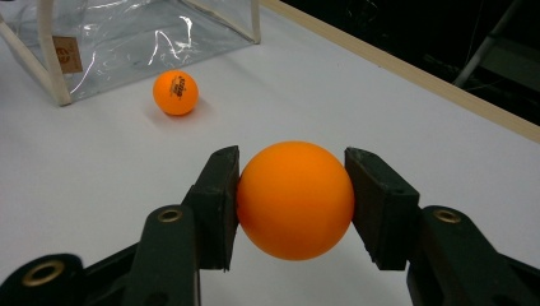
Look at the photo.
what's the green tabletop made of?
the tabletop is white, not green; can't tell the material

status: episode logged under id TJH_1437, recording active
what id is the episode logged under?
TJH_1437

What distance is the held ball at (293, 199) from the camera at?
7.6 cm.

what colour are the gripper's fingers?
black

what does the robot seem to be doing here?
it seems to be picking up small balls, maybe to put them in the clear-sided container.

how wide would u say the held ball at (293, 199) is
3.6 cm.

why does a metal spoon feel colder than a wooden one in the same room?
metal conducts heat away from your hand faster than wood does.

